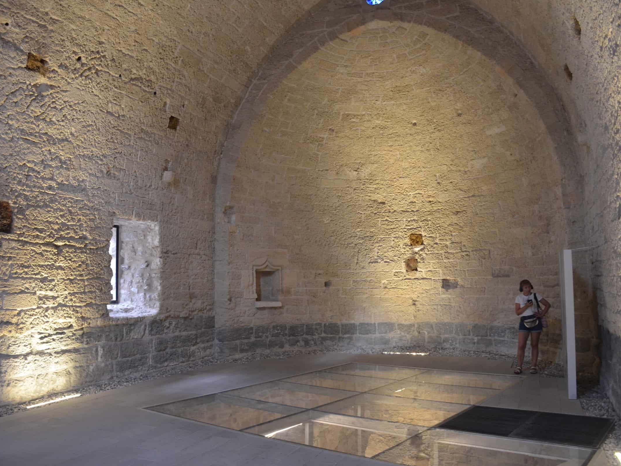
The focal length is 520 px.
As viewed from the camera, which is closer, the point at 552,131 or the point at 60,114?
the point at 60,114

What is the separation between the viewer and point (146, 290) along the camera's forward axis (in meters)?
6.73

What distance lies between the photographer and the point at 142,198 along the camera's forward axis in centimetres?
642

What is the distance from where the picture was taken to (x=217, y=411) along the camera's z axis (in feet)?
14.8

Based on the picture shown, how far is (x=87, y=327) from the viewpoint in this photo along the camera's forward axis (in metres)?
5.63

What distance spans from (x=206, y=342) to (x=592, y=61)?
5692 millimetres

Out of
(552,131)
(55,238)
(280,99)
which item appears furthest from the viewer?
(280,99)

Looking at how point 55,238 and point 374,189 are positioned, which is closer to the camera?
point 55,238

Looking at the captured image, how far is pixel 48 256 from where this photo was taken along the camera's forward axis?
17.1ft

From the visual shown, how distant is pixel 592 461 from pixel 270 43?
251 inches

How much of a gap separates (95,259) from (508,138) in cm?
585

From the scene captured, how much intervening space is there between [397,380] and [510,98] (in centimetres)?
421

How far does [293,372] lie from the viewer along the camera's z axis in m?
6.42

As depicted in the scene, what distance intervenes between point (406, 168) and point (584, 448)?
18.8 feet

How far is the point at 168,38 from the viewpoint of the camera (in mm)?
6233

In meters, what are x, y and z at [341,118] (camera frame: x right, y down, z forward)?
(0.50, -1.87, 8.58)

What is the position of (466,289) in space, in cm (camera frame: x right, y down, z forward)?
(243, 88, 829)

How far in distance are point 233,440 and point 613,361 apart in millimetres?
3213

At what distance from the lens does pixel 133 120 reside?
20.5 ft

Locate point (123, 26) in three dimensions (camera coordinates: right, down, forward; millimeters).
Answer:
(-2072, -2294, 5728)

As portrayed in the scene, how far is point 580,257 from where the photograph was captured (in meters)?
6.53

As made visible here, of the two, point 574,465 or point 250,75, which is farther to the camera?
point 250,75

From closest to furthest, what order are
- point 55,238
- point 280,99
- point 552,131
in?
point 55,238 < point 552,131 < point 280,99
